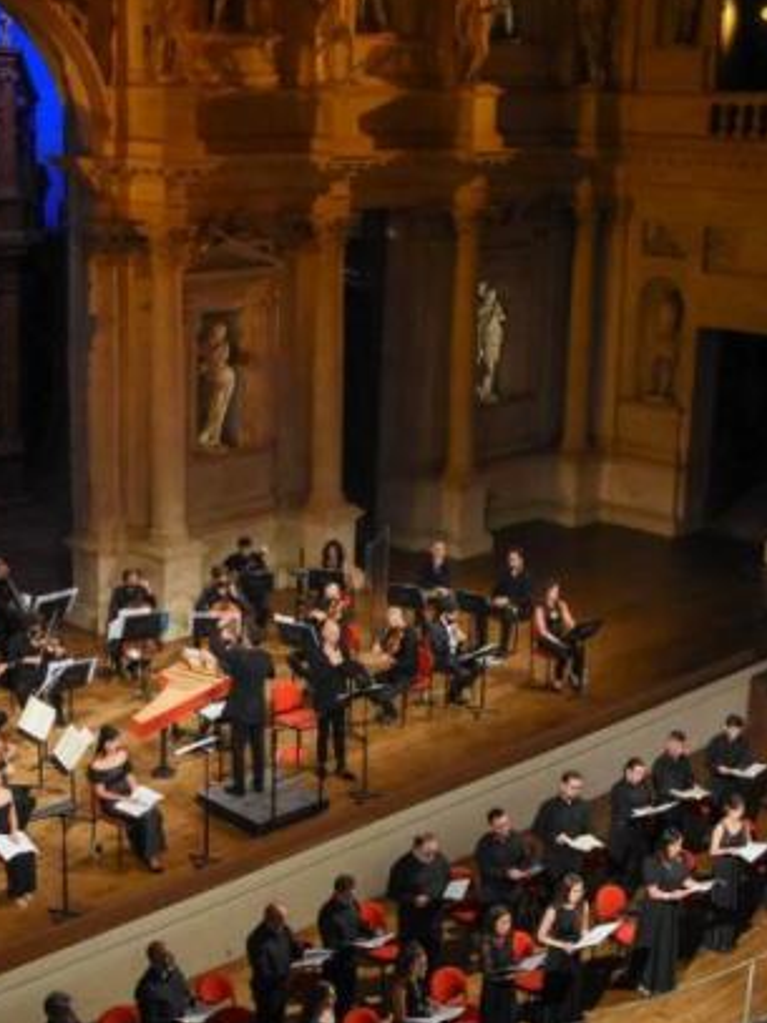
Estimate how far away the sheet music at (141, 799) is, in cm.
1412.5
